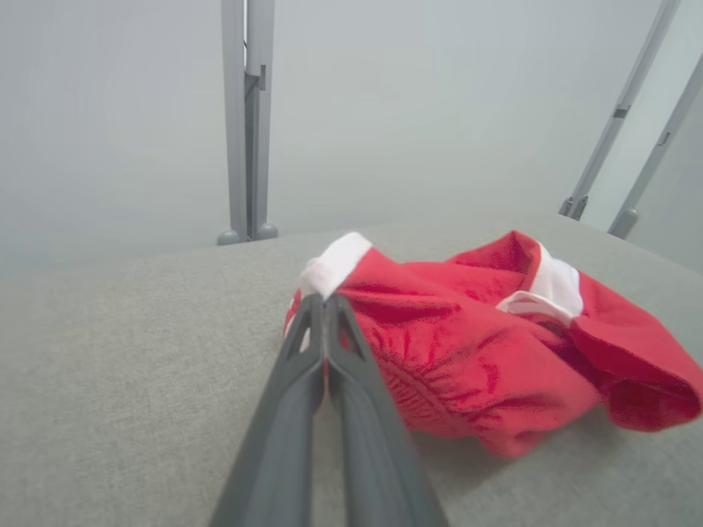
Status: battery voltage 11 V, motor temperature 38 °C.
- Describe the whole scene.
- A crumpled red cloth item with white trim lies on a flat grey surface. The dark jaws of a gripper reach in from the bottom and touch or hold its left end. Behind it are pale panels with grey metal posts.
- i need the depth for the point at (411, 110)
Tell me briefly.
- Its depth is about 0.682 m.
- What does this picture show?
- A gripper is at the edge of a crumpled red and white cloth on a grey surface, with pale panels behind it.
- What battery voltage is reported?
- The reported battery voltage is 11 V.
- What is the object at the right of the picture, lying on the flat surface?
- A crumpled piece of red and white fabric.
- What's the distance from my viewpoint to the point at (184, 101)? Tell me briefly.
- 0.489 m, roughly.
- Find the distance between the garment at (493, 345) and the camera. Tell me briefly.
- Roughly 0.146 m.
